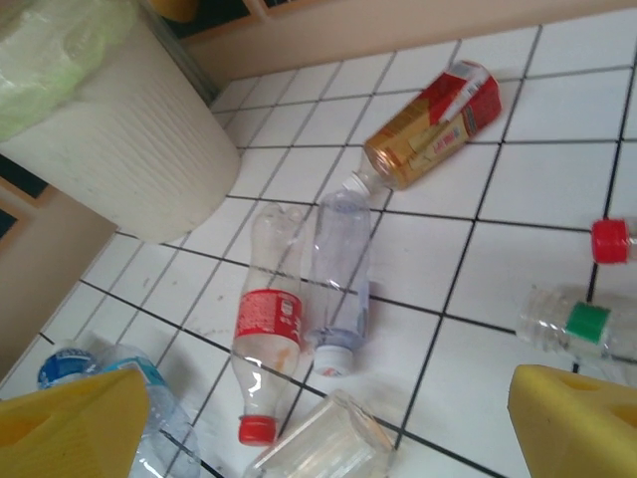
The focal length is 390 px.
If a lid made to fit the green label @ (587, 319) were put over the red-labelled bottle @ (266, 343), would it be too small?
Yes.

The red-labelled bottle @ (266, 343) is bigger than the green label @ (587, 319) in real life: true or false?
True.

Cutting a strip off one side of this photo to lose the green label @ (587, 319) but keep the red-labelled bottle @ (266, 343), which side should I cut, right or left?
Right.

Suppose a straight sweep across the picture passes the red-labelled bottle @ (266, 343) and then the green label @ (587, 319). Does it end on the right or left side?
Right.

